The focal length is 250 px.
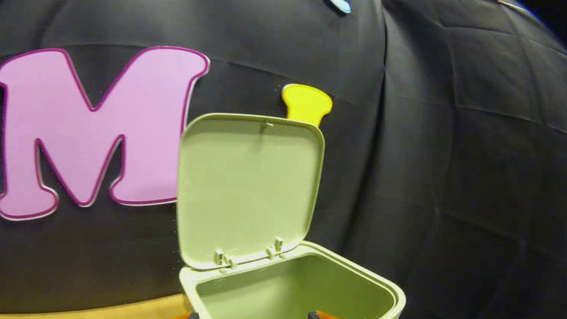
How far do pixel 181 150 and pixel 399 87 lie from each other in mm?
739

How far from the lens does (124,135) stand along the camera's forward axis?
29.9cm

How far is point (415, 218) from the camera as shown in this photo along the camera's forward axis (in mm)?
651

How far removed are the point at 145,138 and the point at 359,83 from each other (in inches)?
21.99

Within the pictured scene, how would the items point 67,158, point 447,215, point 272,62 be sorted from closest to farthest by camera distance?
point 67,158 → point 272,62 → point 447,215

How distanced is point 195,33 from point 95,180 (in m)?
0.31

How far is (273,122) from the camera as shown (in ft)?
0.89

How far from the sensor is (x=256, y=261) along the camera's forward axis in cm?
27.4

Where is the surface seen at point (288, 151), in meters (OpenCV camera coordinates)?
(0.006, -0.012, 0.291)

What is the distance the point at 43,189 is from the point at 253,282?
0.35m

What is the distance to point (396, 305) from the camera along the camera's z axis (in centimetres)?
18.3

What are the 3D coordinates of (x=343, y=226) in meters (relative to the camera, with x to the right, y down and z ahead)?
(0.193, 0.228, 0.718)

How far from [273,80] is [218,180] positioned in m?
0.29

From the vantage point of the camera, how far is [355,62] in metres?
0.61

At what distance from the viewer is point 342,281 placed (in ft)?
0.84

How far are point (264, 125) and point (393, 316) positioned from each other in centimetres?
26.0

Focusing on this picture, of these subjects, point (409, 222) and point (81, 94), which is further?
point (409, 222)

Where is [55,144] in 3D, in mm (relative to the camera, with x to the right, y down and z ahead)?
(-307, -48, 228)

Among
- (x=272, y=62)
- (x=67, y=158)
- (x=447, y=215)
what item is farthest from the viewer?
(x=447, y=215)

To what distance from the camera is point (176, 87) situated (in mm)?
337

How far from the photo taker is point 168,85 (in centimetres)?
32.8

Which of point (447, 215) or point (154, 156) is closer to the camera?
point (154, 156)
